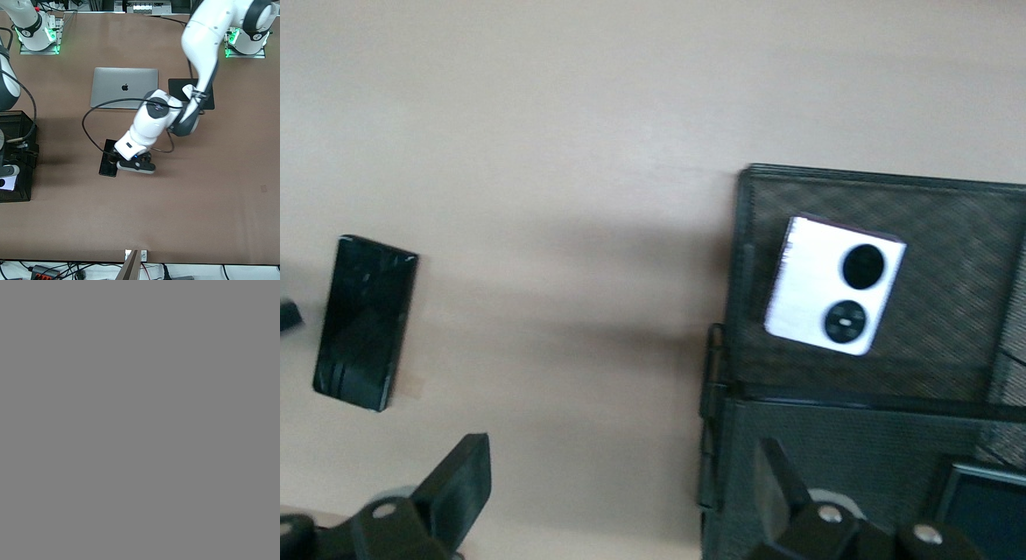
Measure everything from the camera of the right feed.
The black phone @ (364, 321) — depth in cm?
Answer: 41.2 cm
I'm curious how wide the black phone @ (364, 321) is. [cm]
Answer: 7.4 cm
